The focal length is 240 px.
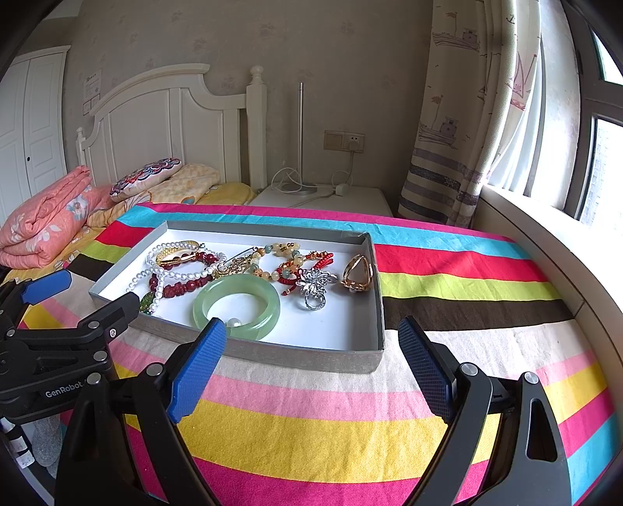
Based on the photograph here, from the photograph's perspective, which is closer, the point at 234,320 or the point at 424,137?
the point at 234,320

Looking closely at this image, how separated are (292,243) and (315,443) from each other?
0.215 meters

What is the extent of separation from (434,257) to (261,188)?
918 millimetres

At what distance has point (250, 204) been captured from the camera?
83.2cm

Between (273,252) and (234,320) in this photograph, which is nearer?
(234,320)

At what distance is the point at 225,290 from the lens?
0.729 ft

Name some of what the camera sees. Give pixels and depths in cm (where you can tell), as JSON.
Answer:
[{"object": "striped cloth", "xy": [467, 296], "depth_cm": 23.5}, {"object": "shallow grey tray", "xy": [380, 311], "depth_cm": 17.7}, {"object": "pale green jade bangle", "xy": [236, 306]}, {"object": "silver brooch", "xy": [316, 286], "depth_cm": 23.0}, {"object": "curtain", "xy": [460, 117], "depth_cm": 54.6}, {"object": "gold ring", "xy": [358, 273]}]

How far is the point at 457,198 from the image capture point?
526mm

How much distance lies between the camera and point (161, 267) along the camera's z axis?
0.236 meters

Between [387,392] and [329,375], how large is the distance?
0.147ft

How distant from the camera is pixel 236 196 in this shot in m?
0.916

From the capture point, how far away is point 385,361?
17.2 cm

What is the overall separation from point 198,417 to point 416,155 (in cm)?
85.4

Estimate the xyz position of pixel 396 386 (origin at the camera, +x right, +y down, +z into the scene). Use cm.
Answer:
(6.1, 9.6, 15.2)

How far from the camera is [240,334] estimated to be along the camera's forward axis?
16.9 cm

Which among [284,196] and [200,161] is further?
[200,161]

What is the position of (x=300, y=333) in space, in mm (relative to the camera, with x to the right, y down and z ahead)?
(-11, 64, 194)

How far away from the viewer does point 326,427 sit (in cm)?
12.7
